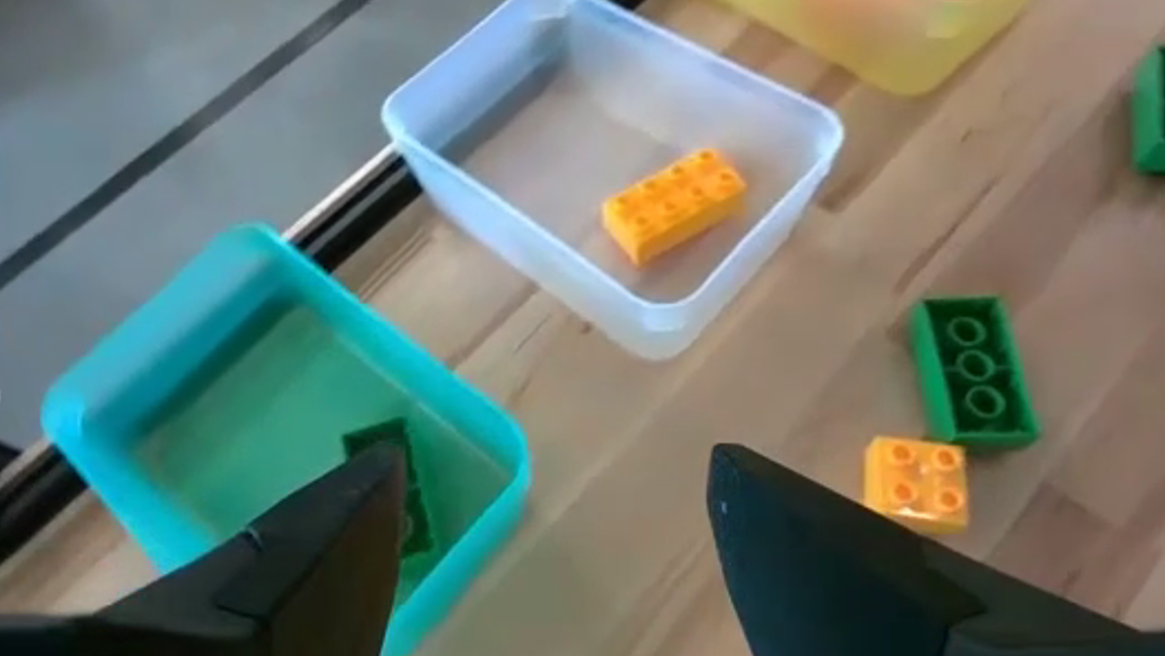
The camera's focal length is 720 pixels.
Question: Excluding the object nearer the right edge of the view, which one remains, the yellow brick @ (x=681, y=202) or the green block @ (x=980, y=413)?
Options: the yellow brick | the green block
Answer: the yellow brick

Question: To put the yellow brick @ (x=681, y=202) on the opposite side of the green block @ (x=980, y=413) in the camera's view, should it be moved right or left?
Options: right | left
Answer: right

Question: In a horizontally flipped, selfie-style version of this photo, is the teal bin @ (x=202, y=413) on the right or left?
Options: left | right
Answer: right

